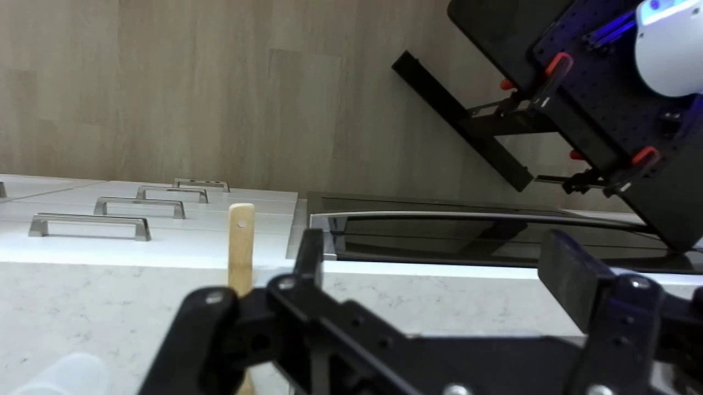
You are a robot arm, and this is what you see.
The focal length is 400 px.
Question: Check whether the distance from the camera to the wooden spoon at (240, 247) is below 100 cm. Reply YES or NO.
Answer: YES

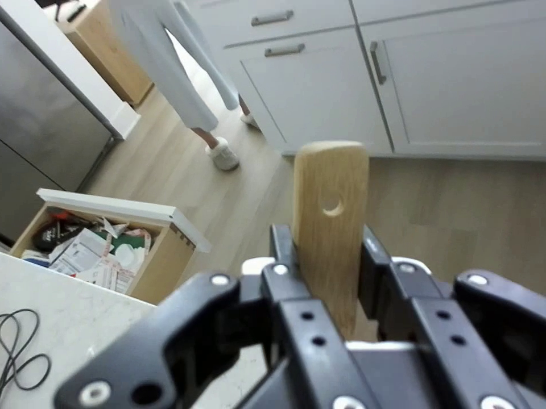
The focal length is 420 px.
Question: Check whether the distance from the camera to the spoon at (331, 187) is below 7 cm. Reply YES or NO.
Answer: NO

